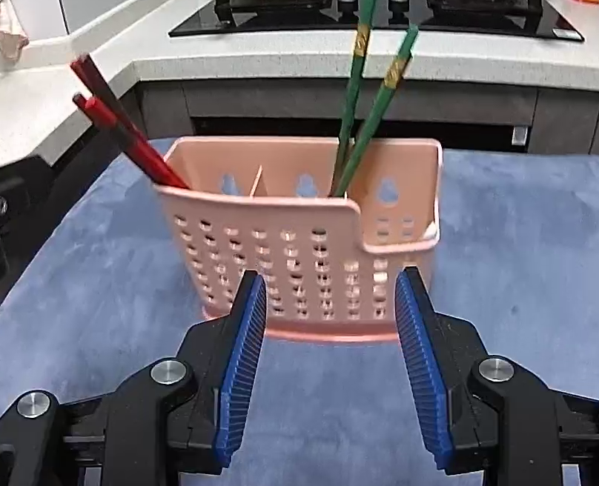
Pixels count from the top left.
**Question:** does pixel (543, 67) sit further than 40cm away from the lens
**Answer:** Yes.

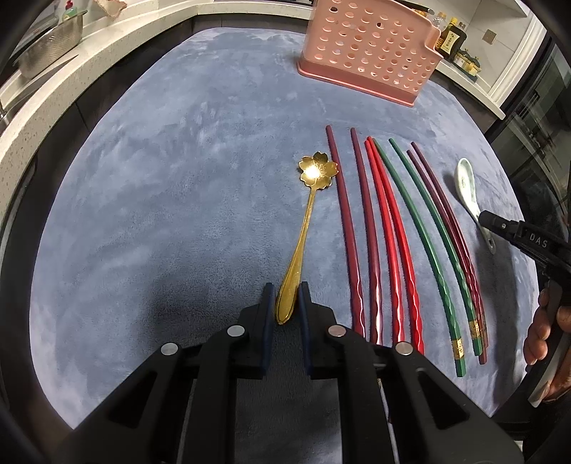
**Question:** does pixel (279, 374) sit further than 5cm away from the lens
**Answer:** Yes.

